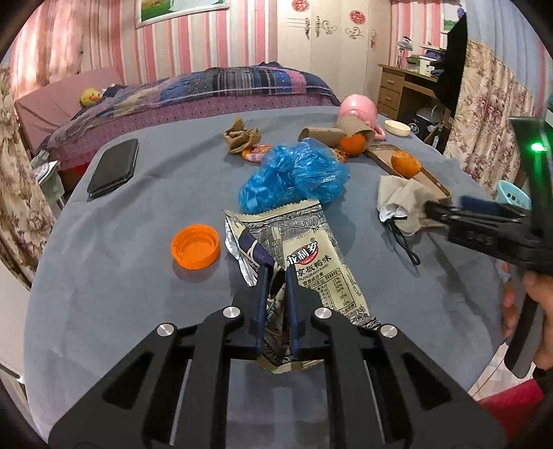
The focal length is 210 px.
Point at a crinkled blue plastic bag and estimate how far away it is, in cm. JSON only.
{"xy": [293, 176], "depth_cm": 17.5}
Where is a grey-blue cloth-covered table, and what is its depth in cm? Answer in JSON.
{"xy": [104, 276], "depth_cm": 13.7}
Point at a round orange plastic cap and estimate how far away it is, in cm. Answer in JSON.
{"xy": [195, 246], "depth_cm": 16.7}
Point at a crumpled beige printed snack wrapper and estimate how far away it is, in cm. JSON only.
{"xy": [311, 263], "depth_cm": 12.0}
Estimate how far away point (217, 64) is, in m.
2.287
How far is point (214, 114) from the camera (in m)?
1.054
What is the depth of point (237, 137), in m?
0.266
